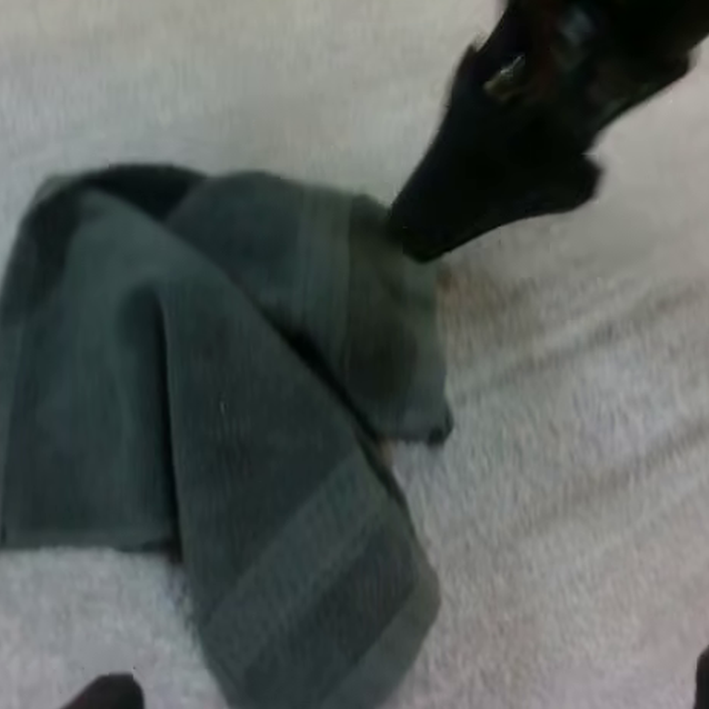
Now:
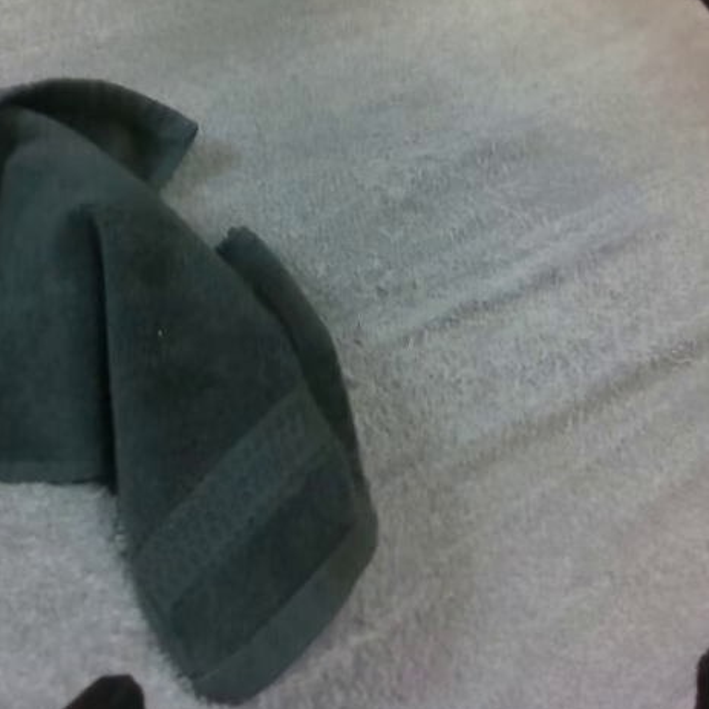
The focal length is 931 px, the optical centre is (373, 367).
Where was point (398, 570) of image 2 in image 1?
[463, 631]
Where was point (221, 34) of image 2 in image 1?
[276, 112]
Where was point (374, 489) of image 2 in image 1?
[436, 549]
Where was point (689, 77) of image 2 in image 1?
out of view
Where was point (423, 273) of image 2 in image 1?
[478, 333]
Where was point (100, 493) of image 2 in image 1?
[167, 558]
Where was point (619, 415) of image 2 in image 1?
[682, 469]
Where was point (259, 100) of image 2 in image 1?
[314, 172]
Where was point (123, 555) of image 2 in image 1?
[191, 618]
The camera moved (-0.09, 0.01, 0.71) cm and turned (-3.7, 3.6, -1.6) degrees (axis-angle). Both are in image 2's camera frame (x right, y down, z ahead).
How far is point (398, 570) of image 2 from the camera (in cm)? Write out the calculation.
In image 1: (463, 631)
Lens distortion: small
Without the rotation = (463, 631) rotated by (3.7, -3.6, 1.6) degrees = (397, 568)
Shift in y = 568 − 570 = -2 px, too small to triangulate
Estimated depth ≈ 39.9 cm
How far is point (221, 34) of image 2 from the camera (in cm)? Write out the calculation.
In image 1: (276, 112)
Lens distortion: small
Without the rotation = (276, 112) rotated by (3.7, -3.6, 1.6) degrees = (222, 40)
Shift in y = 40 − 34 = 6 px, too small to triangulate
Estimated depth ≈ 53.4 cm
